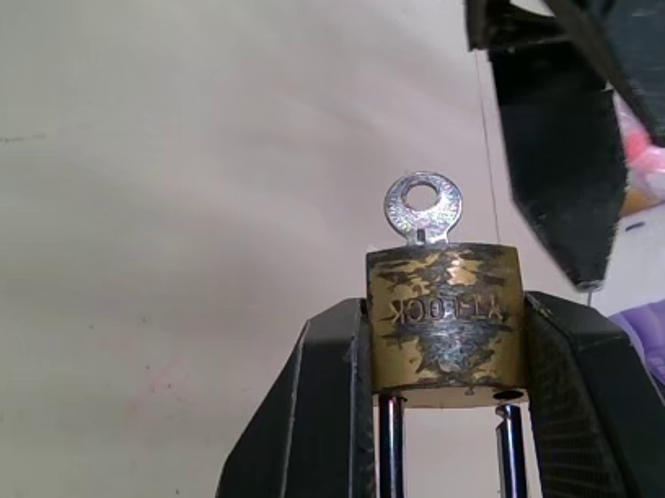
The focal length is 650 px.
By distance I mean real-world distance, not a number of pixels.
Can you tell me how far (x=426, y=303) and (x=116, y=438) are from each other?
12.9cm

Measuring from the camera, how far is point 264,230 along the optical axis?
0.817 ft

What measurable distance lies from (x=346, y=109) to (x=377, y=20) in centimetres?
7.3

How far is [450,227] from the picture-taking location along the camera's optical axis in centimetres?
10.8

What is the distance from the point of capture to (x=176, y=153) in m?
0.23

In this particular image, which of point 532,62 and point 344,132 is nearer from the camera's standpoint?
point 532,62

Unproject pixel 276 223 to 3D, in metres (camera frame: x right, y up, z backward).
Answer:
(-0.022, 0.010, -0.254)

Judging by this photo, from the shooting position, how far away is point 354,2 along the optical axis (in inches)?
13.51

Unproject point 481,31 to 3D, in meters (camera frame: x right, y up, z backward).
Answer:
(0.031, 0.045, -0.135)

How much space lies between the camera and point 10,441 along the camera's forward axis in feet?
0.55

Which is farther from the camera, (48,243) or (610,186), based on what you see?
(48,243)

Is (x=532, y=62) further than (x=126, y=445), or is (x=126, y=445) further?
(x=126, y=445)

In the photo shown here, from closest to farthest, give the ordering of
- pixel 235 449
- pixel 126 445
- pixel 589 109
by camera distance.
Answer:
pixel 235 449, pixel 589 109, pixel 126 445

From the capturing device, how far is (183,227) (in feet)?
0.74

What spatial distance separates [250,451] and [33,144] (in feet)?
0.55

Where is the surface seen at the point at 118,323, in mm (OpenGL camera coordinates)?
(-65, -23, -199)

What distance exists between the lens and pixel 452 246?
97 millimetres

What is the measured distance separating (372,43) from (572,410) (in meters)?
0.30

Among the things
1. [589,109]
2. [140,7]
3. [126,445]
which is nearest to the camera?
[589,109]

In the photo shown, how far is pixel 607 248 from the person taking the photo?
13.3 cm

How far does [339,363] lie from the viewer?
0.08 meters
